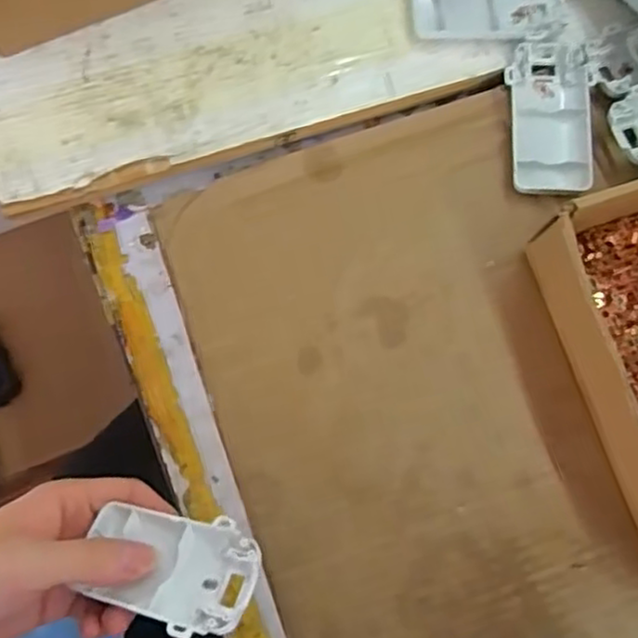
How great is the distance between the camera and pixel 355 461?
1.237ft

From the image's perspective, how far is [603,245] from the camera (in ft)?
1.26

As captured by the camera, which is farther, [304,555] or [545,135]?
[545,135]

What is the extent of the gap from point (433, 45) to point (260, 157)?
127 mm

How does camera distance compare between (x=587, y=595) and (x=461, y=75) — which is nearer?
(x=587, y=595)

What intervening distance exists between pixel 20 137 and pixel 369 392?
252mm

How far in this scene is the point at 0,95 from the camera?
0.40m

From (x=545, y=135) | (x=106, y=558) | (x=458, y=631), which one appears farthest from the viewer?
(x=545, y=135)

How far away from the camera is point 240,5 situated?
0.42m

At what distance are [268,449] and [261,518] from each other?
0.04 metres

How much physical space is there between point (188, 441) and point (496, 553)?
178 millimetres

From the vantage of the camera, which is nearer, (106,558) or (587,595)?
(106,558)

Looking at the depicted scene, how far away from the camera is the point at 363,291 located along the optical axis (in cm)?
40.2

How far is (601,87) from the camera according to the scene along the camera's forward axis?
41.2 centimetres

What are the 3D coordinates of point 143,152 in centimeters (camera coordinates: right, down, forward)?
(-10.4, -9.8, 39.5)

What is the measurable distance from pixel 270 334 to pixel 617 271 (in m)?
0.20

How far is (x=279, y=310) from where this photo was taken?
39.8cm

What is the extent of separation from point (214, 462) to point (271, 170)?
17.8 centimetres

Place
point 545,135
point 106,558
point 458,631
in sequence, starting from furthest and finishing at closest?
point 545,135, point 458,631, point 106,558

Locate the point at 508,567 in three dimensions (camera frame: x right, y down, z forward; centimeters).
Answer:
(10.1, 13.3, 37.5)

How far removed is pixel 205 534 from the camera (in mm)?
328

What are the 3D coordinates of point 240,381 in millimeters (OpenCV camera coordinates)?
(-45, 35, 389)

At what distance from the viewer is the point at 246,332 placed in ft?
1.30
